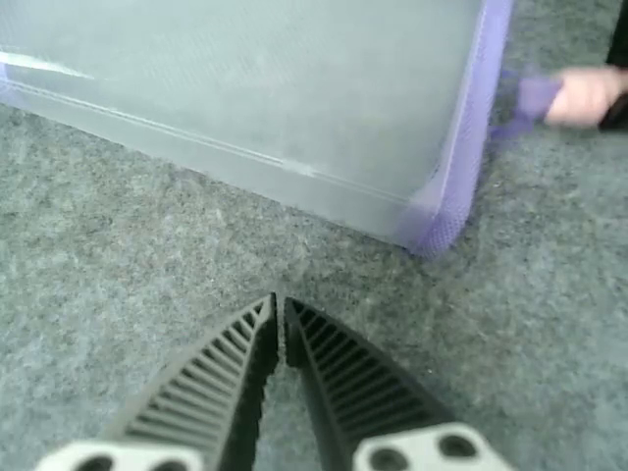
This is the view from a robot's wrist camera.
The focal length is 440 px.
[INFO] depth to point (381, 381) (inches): 4
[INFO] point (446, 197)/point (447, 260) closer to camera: point (446, 197)
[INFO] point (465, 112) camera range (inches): 6
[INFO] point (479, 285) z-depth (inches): 6
